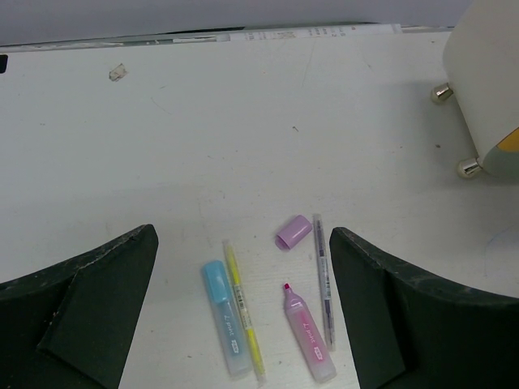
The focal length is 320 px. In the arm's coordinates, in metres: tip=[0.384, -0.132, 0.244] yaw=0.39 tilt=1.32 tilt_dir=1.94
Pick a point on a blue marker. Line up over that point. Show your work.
Blue marker: pixel (215, 275)
Going straight down, the gripper lands at: (229, 295)
Error right in the picture ≈ -0.015 m
Error up in the picture ≈ 0.020 m
Picture right, in the arm's axes = (cos(yaw), sin(yaw)) = (cos(0.39), sin(0.39)) = (0.925, 0.380)
Picture up, in the arm's axes = (-sin(yaw), cos(yaw)) = (-0.380, 0.925)
Move = error right · picture right + error up · picture up = -0.015 · (0.925, 0.380) + 0.020 · (-0.380, 0.925) = (-0.021, 0.013) m
Target = tip + move = (0.384, -0.132) + (-0.021, 0.013) = (0.363, -0.119) m
Length of the move = √((-0.021)² + 0.013²) = 0.025 m
Lined up already (within 0.02 m)? 0.025 ≥ 0.02, so no
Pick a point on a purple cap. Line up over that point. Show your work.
Purple cap: pixel (298, 228)
Going straight down, the gripper lands at: (229, 295)
Error right in the picture ≈ 0.076 m
Error up in the picture ≈ 0.076 m
Picture right, in the arm's axes = (cos(yaw), sin(yaw)) = (cos(0.39), sin(0.39)) = (0.925, 0.380)
Picture up, in the arm's axes = (-sin(yaw), cos(yaw)) = (-0.380, 0.925)
Move = error right · picture right + error up · picture up = 0.076 · (0.925, 0.380) + 0.076 · (-0.380, 0.925) = (0.041, 0.099) m
Target = tip + move = (0.384, -0.132) + (0.041, 0.099) = (0.425, -0.033) m
Length of the move = √(0.041² + 0.099²) = 0.107 m
Lined up already (within 0.02 m)? 0.107 ≥ 0.02, so no
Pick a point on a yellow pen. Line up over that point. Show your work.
Yellow pen: pixel (229, 253)
Going straight down, the gripper lands at: (229, 295)
Error right in the picture ≈ 0.000 m
Error up in the picture ≈ 0.049 m
Picture right, in the arm's axes = (cos(yaw), sin(yaw)) = (cos(0.39), sin(0.39)) = (0.925, 0.380)
Picture up, in the arm's axes = (-sin(yaw), cos(yaw)) = (-0.380, 0.925)
Move = error right · picture right + error up · picture up = 0.000 · (0.925, 0.380) + 0.049 · (-0.380, 0.925) = (-0.019, 0.045) m
Target = tip + move = (0.384, -0.132) + (-0.019, 0.045) = (0.365, -0.087) m
Length of the move = √((-0.019)² + 0.045²) = 0.049 m
Lined up already (within 0.02 m)? 0.049 ≥ 0.02, so no
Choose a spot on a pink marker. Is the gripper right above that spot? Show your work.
Pink marker: pixel (303, 326)
Going straight down, the gripper lands at: (229, 295)
Error right in the picture ≈ 0.080 m
Error up in the picture ≈ -0.030 m
Picture right, in the arm's axes = (cos(yaw), sin(yaw)) = (cos(0.39), sin(0.39)) = (0.925, 0.380)
Picture up, in the arm's axes = (-sin(yaw), cos(yaw)) = (-0.380, 0.925)
Move = error right · picture right + error up · picture up = 0.080 · (0.925, 0.380) + (-0.030) · (-0.380, 0.925) = (0.085, 0.003) m
Target = tip + move = (0.384, -0.132) + (0.085, 0.003) = (0.469, -0.129) m
Length of the move = √(0.085² + 0.003²) = 0.085 m
Lined up (within 0.02 m)? 0.085 ≥ 0.02, so no
